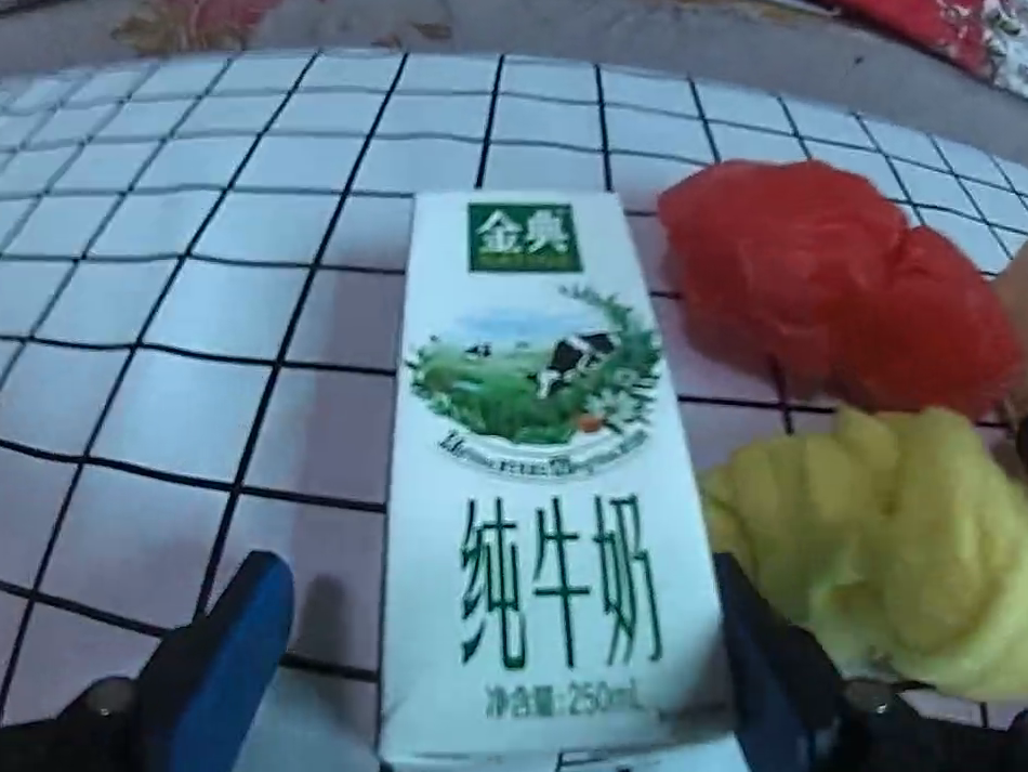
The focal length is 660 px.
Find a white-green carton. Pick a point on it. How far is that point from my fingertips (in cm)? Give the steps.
Where the fingertips would meet: at (483, 564), depth ≈ 13.1 cm
White-green carton: at (549, 574), depth ≈ 10.0 cm
Forward = object depth − fingertip depth = 10.0 − 13.1 = -3.1 cm
Right of the fingertips ≈ 1.0 cm
Down from the fingertips ≈ -0.6 cm
Straight-line distance = √(forward² + right² + down²) = √((-3.1)² + 1.0² + (-0.6)²) = 3.3 cm
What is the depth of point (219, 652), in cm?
7.8
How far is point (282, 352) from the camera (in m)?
0.172
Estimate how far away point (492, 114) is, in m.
0.251
